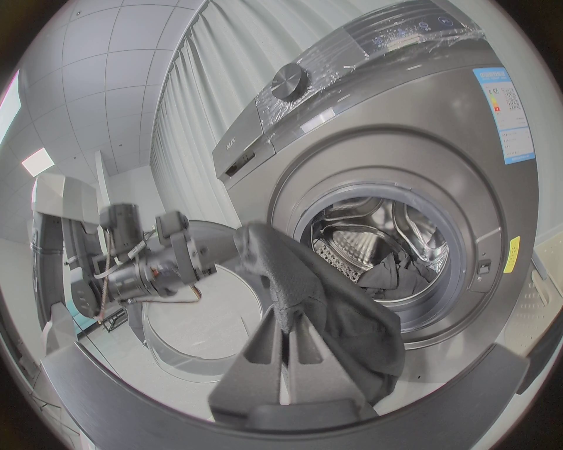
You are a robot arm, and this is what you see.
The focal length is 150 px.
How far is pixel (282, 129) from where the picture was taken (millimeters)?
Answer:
223 mm
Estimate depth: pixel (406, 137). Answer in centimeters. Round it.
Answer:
13 cm
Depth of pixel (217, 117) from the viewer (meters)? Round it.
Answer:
1.00 m
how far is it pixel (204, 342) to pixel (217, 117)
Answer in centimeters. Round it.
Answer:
139 cm
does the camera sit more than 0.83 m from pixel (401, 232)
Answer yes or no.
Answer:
no
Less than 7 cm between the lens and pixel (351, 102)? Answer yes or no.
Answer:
no
